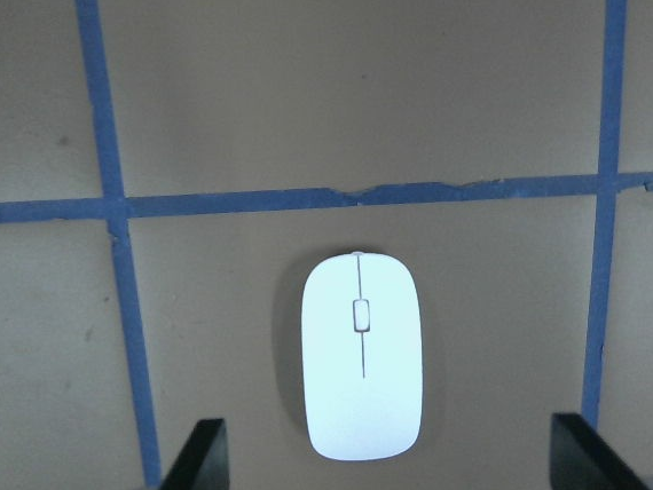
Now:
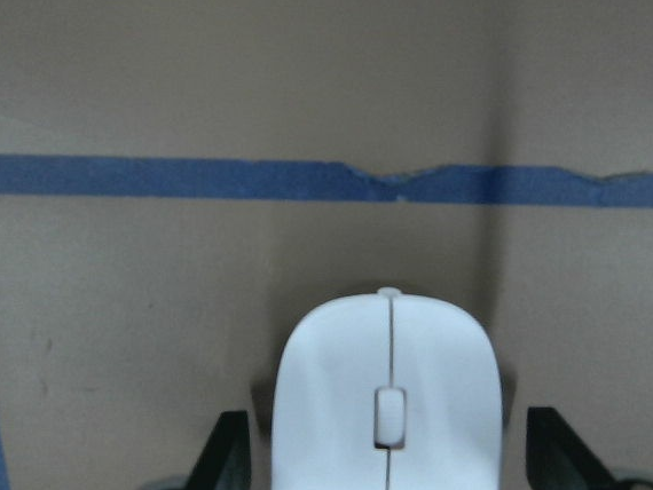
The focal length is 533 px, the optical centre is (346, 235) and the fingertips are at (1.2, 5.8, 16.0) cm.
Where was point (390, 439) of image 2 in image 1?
[362, 326]
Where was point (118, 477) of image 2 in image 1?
[215, 375]
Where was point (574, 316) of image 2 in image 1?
[454, 261]
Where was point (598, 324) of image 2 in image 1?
[467, 265]
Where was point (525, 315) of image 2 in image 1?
[429, 261]
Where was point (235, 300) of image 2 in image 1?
[276, 264]
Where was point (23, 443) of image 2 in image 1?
[160, 361]
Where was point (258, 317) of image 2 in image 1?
[288, 272]
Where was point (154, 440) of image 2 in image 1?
[234, 348]
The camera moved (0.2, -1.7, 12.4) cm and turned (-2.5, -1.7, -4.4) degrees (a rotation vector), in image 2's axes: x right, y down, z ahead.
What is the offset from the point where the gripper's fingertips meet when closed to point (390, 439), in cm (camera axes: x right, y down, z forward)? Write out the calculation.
Same point in image 1: (362, 326)
Lens distortion: small
With the camera's turn undone = (362, 326) rotated by (2.5, 1.7, 4.4) degrees = (372, 304)
Shift in y = 304 − 439 = -135 px
Pixels from centre = 304 − 235 = 69 px
Depth = (focal length × move down − pixels from centre × move ahead) ÷ shift = (533 × (-1.7) − 69 × 12.4) ÷ (-135) = (-906.1 − 855.6) ÷ (-135) = -1761.7 ÷ (-135) = 13.0 cm
Right of the camera = (x − centre x) × depth ÷ focal length = (390 − 346) × 13.0 ÷ 533 = 1.1 cm
Down from the camera = (y − centre y) × depth ÷ focal length = (439 − 235) × 13.0 ÷ 533 = 5.0 cm
From the fingertips = (right, down, depth) − fingertips = (1.1, 5.0, 13.0) − (1.2, 5.8, 16.0) = (-0.1, -0.8, -3.0) cm
Between the fingers? maybe
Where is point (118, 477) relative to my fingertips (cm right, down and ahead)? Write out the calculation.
Same point in image 1: (215, 375)
Lens distortion: small
With the camera's turn undone = (215, 375) rotated by (2.5, 1.7, 4.4) degrees = (224, 340)
Shift in y = 340 − 477 = -137 px
Pixels from centre = 340 − 235 = 105 px
Depth = (focal length × move down − pixels from centre × move ahead) ÷ shift = (533 × (-1.7) − 105 × 12.4) ÷ (-137) = (-906.1 − 1302) ÷ (-137) = -2208.1 ÷ (-137) = 16.1 cm
Right of the camera = (x − centre x) × depth ÷ focal length = (118 − 346) × 16.1 ÷ 533 = -6.9 cm
Down from the camera = (y − centre y) × depth ÷ focal length = (477 − 235) × 16.1 ÷ 533 = 7.3 cm
From the fingertips = (right, down, depth) − fingertips = (-6.9, 7.3, 16.1) − (1.2, 5.8, 16.0) = (-8.1, 1.5, 0.1) cm
Between the fingers? no
